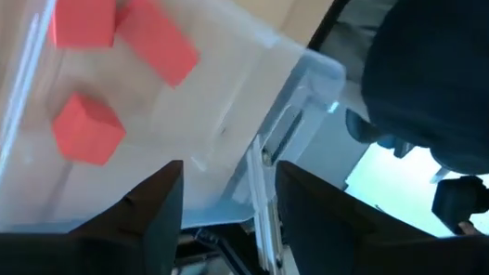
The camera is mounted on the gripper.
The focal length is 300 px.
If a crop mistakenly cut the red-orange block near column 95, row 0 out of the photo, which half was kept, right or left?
right
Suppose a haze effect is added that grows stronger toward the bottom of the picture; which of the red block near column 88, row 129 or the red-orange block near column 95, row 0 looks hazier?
the red block
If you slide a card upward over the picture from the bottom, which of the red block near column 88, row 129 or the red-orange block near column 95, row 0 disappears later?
the red-orange block
